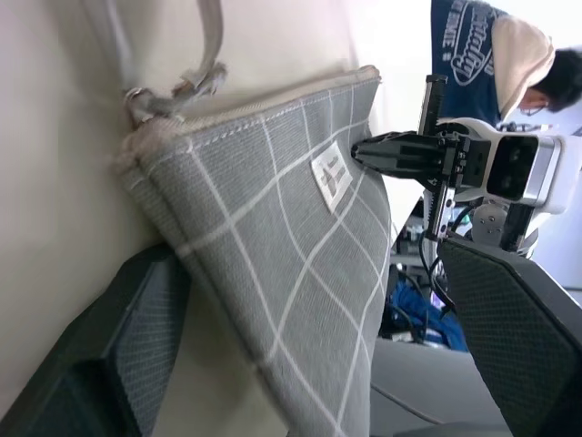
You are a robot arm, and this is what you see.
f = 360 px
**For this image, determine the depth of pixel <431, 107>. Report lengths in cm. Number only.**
26

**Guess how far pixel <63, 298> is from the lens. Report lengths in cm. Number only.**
7

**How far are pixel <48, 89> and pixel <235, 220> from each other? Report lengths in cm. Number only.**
4

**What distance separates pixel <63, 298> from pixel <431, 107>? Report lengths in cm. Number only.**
26

